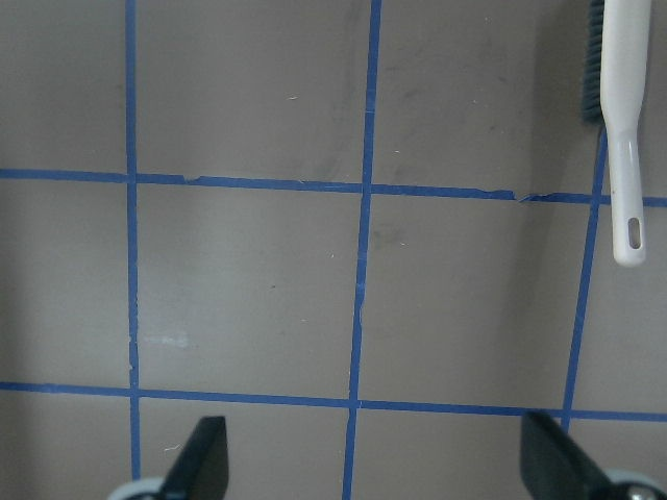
In the robot's wrist image, does the tool tip move up or down to aim at the white brush handle at (626, 23)?
[A] down
[B] up
[B]
Along the gripper's axis, how far is the white brush handle at (626, 23) ahead of the jaws?
[A] 11.3 inches
[B] 24.2 inches
[C] 110.7 inches
[D] 51.7 inches
[A]
Does the white brush handle at (626, 23) lie on the left-hand or right-hand side of the gripper?
[A] right
[B] left
[A]
